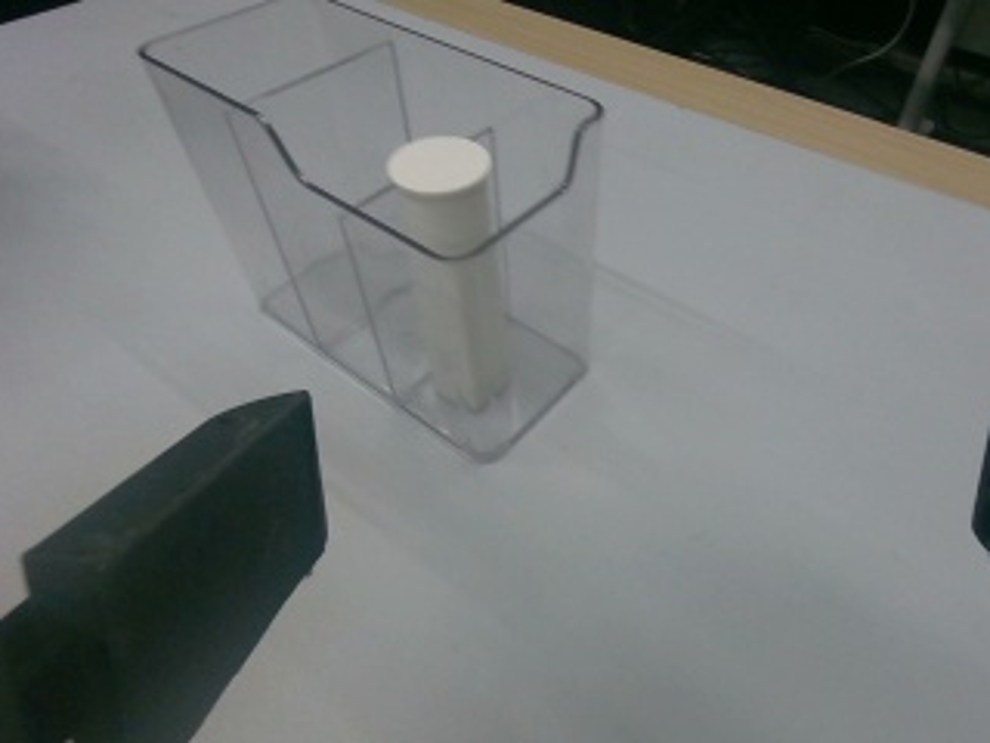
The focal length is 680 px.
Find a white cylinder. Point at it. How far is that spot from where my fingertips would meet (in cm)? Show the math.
Where the fingertips would meet: pixel (636, 409), depth ≈ 11.2 cm
White cylinder: pixel (440, 165), depth ≈ 17.2 cm
Ahead = object depth - fingertip depth = 17.2 - 11.2 = 6.0 cm
Right of the fingertips ≈ -4.5 cm
Down from the fingertips ≈ -5.9 cm
Straight-line distance = √(ahead² + right² + down²) = √(6.0² + (-4.5)² + (-5.9)²) = 9.5 cm
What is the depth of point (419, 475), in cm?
21.7
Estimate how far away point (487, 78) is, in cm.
19.6
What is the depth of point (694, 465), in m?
0.221
